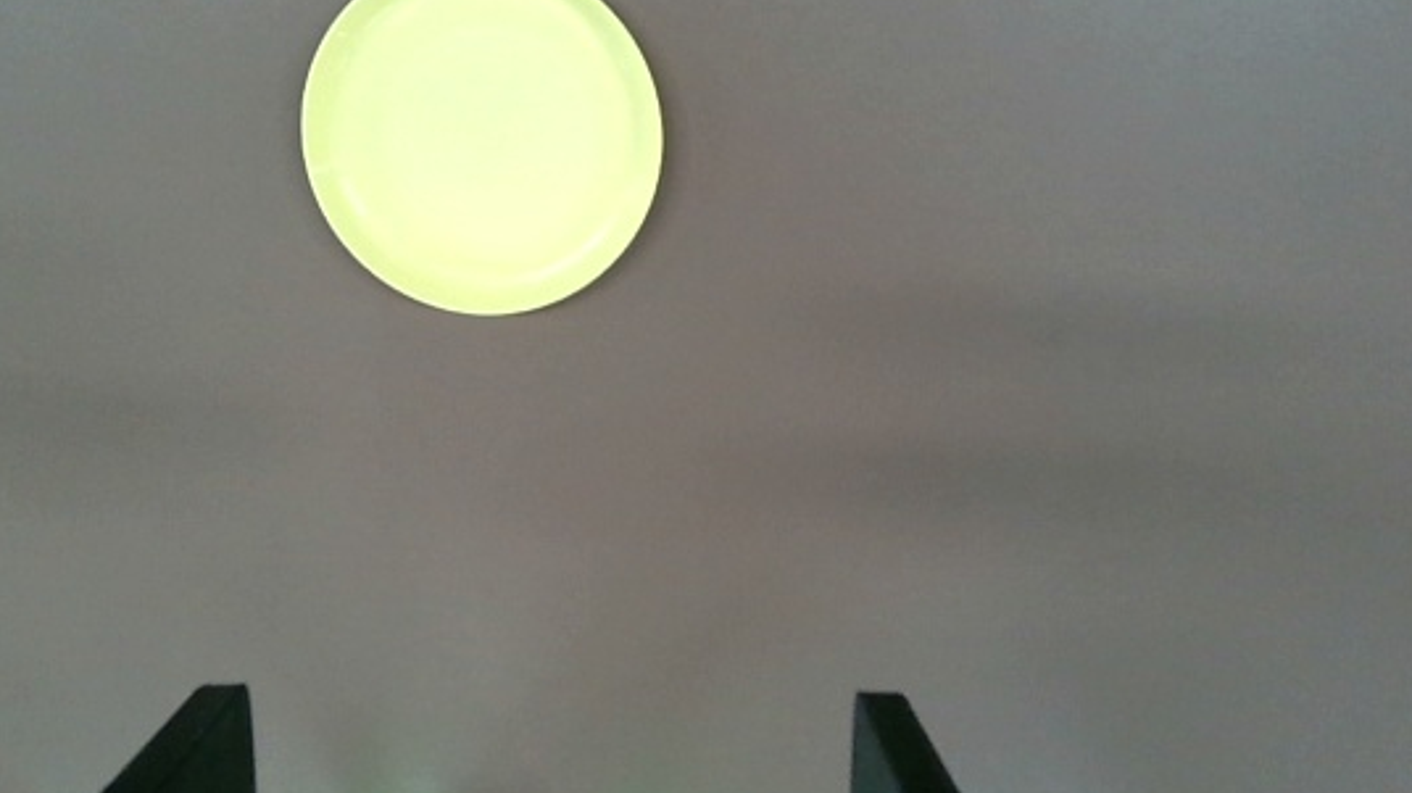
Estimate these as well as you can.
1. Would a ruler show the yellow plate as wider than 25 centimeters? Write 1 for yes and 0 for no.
0
